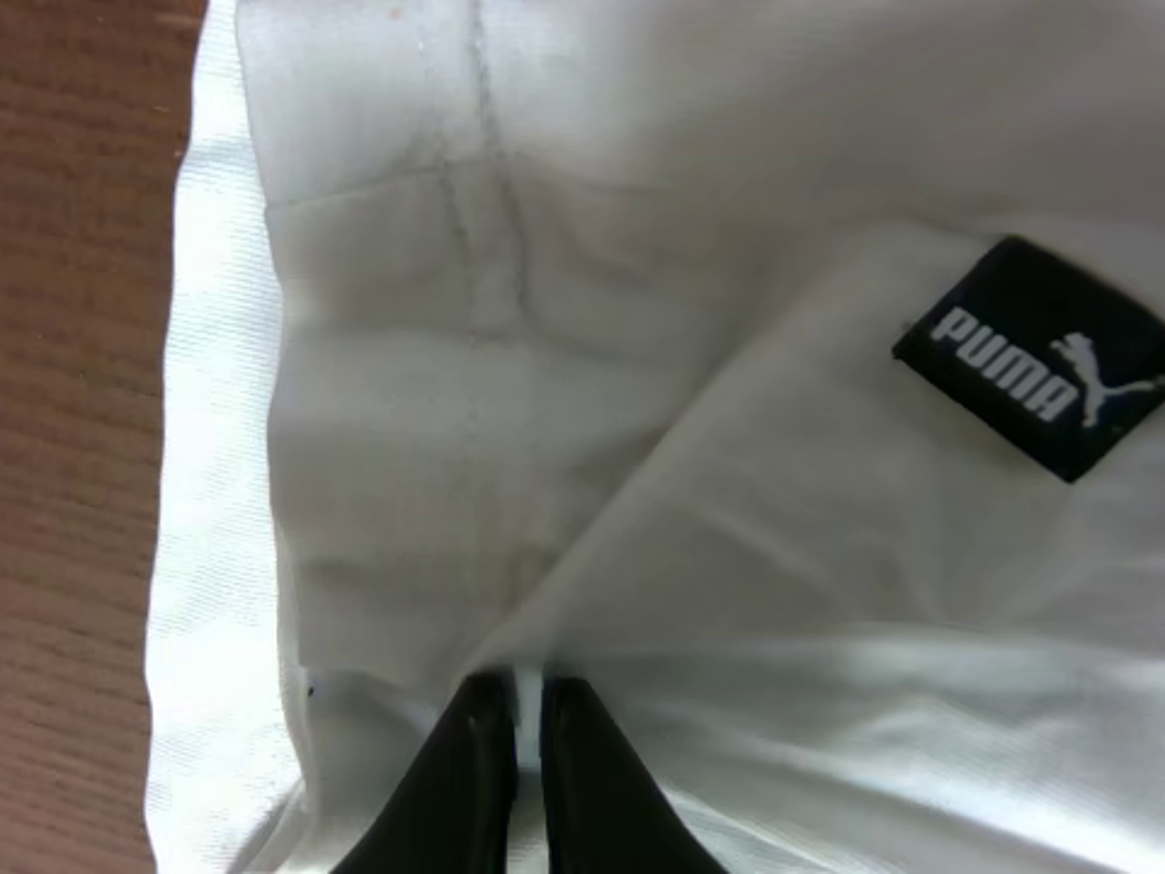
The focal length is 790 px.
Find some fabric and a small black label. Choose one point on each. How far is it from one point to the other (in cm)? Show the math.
Fabric: pixel (632, 205), depth ~ 8.1 cm
Small black label: pixel (1037, 343), depth ~ 7.9 cm
Offset across the image ~ 4.3 cm
Depth offset = 8.1 - 7.9 = 0.2 cm
Distance = sqrt(offset across the image**2 + depth offset**2) = sqrt(4.3**2 + 0.2**2) = 4.3 cm
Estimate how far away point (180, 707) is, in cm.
10.3
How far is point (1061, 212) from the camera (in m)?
0.076
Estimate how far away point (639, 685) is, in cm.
9.3
